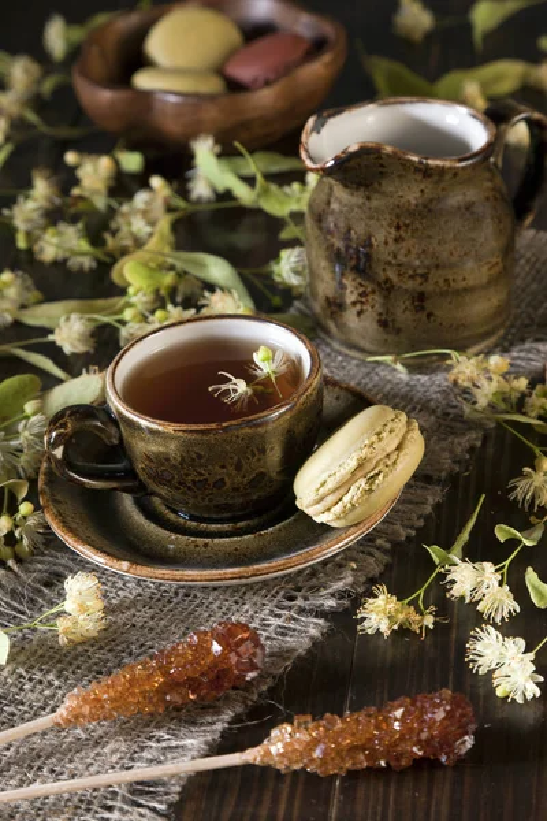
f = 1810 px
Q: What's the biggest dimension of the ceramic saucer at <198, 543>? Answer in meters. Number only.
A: 0.104
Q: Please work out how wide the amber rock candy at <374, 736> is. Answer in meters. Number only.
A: 0.016
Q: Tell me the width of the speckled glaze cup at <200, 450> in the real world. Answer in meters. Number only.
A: 0.062
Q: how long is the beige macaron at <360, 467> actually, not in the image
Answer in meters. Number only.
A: 0.044
